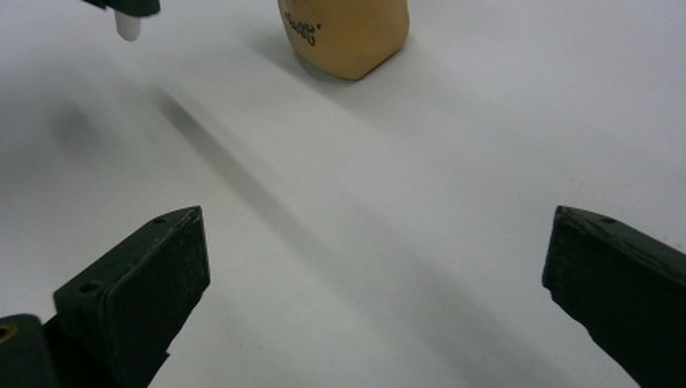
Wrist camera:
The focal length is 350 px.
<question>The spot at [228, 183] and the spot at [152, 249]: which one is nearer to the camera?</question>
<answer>the spot at [152, 249]</answer>
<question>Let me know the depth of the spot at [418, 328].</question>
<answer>About 0.143 metres.</answer>
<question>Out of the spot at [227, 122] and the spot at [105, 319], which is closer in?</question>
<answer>Closer: the spot at [105, 319]</answer>
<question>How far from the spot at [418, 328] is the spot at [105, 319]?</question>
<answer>I'd say 0.116 metres.</answer>
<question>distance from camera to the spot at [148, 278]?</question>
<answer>The camera is 0.068 metres from the spot at [148, 278].</answer>
